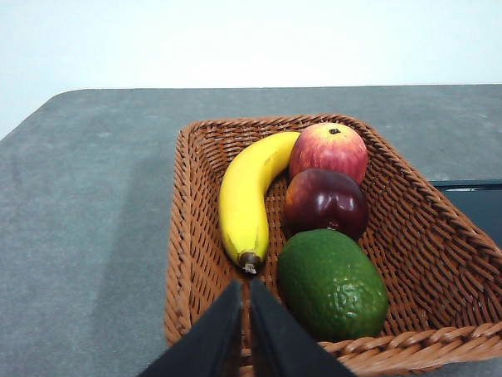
> left or right of the gripper, the red-orange apple seen at 325,145?
Right.
> Where is the banana left-right relative to the gripper fingers, and how far?
Right by 0.1 inches.
> Robot, how far forward along the tool axis is the banana from your fingertips?
8.3 inches.
> Is the red-orange apple seen at 325,145 beyond where the jaws end up after a 20 inches advance along their pointing direction?
No.
